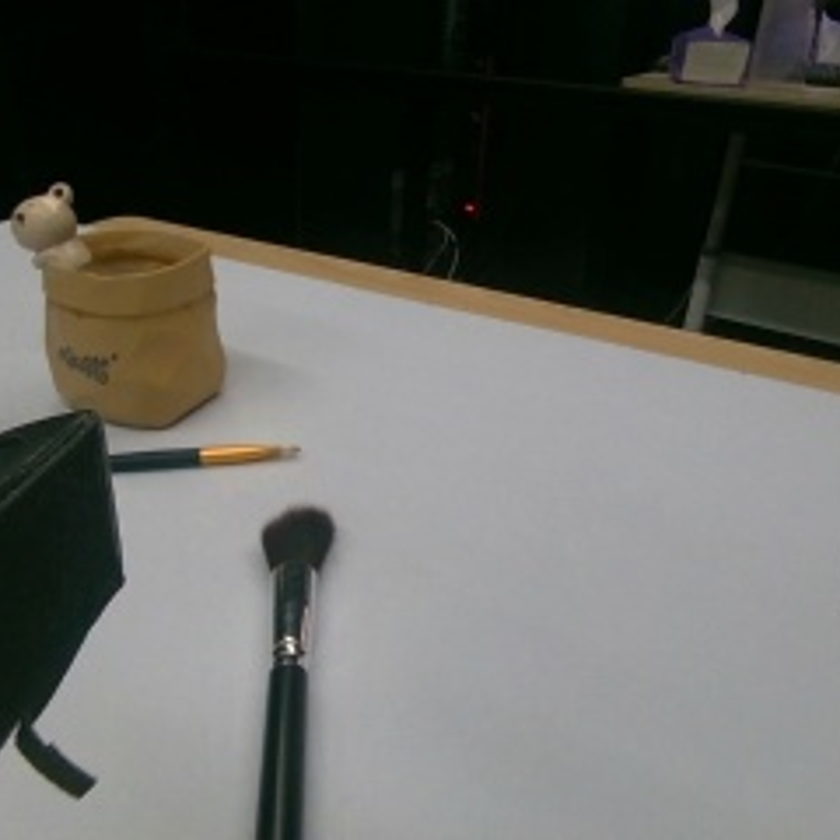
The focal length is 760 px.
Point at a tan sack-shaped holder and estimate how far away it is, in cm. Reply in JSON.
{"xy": [134, 355], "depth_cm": 34.0}
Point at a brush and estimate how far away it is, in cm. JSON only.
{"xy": [299, 533], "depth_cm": 27.2}
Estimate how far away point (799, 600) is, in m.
0.269
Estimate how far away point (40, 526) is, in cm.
7.0
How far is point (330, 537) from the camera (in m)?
0.280
